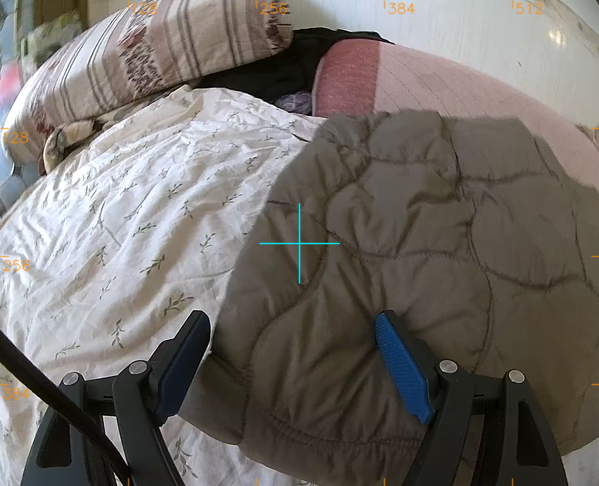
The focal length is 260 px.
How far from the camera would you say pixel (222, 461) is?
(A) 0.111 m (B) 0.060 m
(A) 0.111 m
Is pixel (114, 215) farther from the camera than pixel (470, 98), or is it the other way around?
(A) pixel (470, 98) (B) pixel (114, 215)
(A) pixel (470, 98)
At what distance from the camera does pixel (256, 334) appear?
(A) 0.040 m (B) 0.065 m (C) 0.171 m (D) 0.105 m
(D) 0.105 m
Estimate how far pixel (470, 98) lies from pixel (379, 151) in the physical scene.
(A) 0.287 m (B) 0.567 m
(A) 0.287 m
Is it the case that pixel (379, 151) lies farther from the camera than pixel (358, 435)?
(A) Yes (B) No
(A) Yes
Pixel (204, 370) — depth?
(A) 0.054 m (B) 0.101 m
(B) 0.101 m
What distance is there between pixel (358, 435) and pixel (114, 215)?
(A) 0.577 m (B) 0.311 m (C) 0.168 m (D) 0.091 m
(B) 0.311 m
